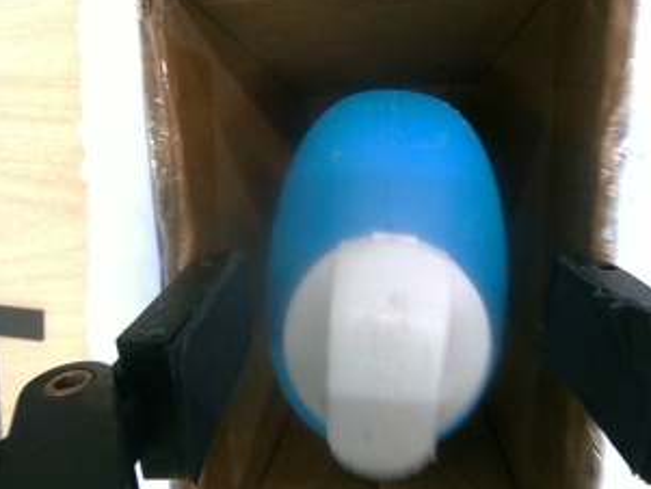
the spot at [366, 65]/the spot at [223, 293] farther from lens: the spot at [366, 65]
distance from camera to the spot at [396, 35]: 0.150 m
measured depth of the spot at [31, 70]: 0.301 m
